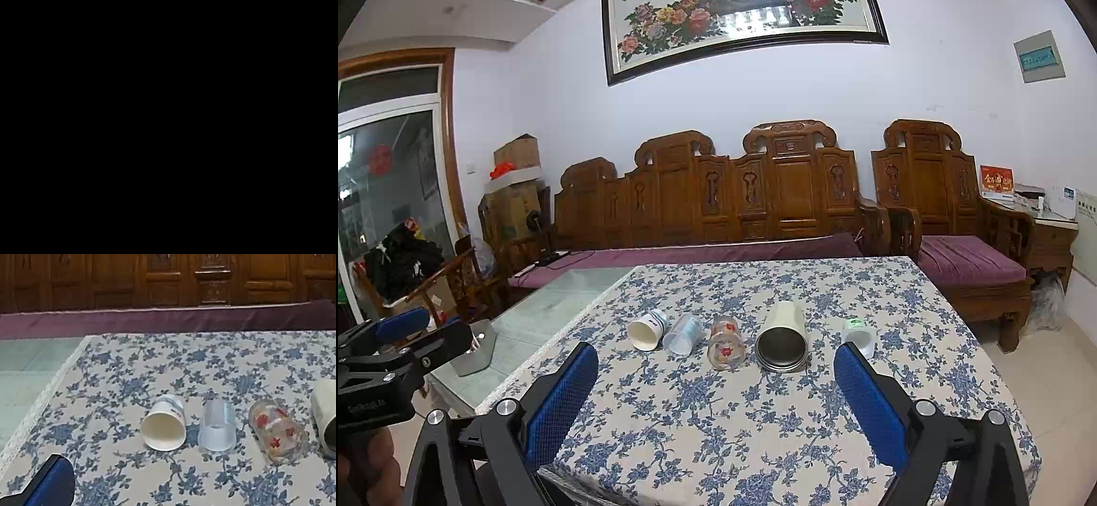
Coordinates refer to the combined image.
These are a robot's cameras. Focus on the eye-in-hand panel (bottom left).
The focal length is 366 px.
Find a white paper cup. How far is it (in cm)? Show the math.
Pixel: (165, 422)
Endpoints: (141, 422), (186, 422)
Size in the image = 186 - 141 = 45 px
Actual size ≈ 6.9 cm
Depth = focal length · actual size / size in the image = 366 · 6.9 / 45 = 56.1 cm
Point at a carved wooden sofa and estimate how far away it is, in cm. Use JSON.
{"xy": [175, 258], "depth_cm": 160.4}
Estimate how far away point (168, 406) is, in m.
0.57
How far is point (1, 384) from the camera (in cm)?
75.8
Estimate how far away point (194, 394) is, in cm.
71.3
